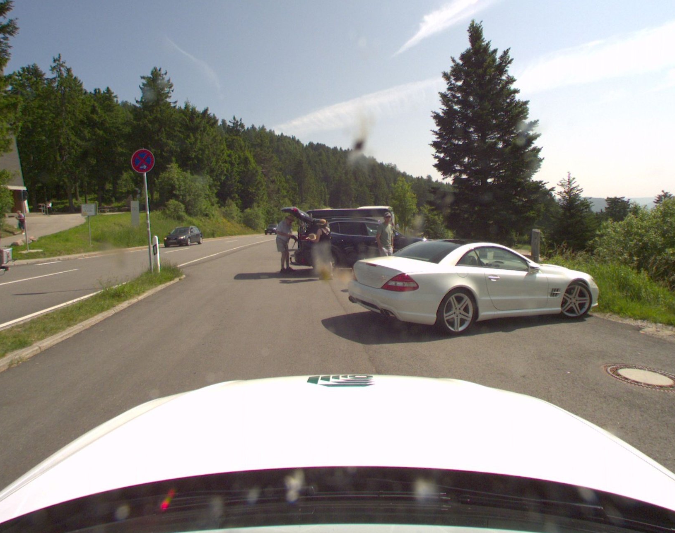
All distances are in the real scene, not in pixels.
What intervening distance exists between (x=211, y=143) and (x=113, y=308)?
2234 inches

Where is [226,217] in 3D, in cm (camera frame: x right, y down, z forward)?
(-1798, -801, 6458)

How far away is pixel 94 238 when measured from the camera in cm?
2843

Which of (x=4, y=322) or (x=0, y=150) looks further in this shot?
(x=0, y=150)

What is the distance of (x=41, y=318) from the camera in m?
6.15

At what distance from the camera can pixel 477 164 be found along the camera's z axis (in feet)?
60.3

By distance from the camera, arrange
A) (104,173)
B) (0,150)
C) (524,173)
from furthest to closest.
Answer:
(104,173) → (0,150) → (524,173)

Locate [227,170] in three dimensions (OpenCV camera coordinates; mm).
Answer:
(-20809, -18092, 74787)

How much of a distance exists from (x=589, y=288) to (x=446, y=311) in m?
3.08

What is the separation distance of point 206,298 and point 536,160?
57.0ft

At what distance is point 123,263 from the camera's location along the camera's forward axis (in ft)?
52.2

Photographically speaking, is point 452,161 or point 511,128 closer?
point 511,128

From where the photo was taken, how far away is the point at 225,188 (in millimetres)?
76342

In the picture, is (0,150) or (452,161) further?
(0,150)

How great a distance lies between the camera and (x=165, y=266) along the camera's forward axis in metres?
10.8

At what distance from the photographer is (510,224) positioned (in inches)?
757

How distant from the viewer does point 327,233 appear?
34.8 feet

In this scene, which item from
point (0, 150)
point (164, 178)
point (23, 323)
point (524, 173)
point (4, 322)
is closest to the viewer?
point (23, 323)

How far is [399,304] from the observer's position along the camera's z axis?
5.50 metres

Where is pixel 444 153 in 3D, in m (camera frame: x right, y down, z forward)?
(5.97, -6.20, 21.79)

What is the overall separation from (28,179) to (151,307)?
2509 inches

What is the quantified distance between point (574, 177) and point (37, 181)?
66.0 metres

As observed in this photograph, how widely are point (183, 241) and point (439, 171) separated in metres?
18.4
